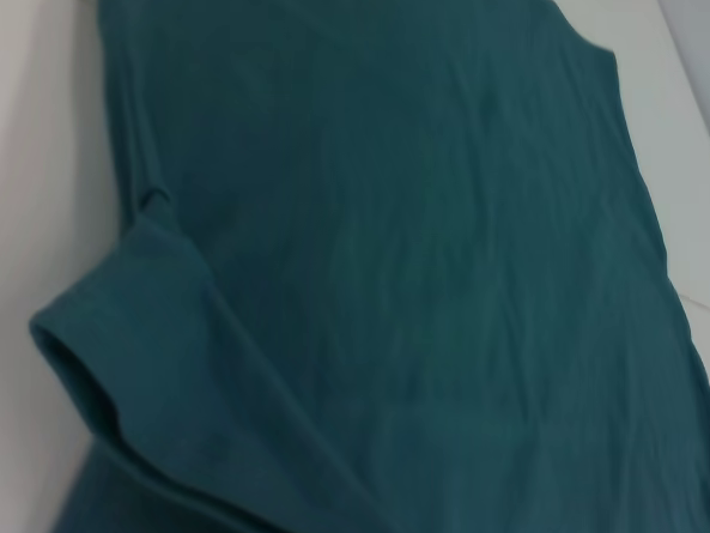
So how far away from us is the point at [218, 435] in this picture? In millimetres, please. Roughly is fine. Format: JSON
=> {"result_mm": 252}
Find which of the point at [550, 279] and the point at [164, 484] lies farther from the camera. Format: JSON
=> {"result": "point at [550, 279]"}
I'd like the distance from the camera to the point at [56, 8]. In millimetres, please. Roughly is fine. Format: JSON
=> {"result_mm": 285}
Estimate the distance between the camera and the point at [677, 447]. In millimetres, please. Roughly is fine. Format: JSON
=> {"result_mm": 497}
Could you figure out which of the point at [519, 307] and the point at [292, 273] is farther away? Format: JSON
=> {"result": "point at [519, 307]"}
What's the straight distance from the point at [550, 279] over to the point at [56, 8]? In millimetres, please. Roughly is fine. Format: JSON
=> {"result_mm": 325}
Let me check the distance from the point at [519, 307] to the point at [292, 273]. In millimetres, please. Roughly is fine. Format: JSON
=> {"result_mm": 174}
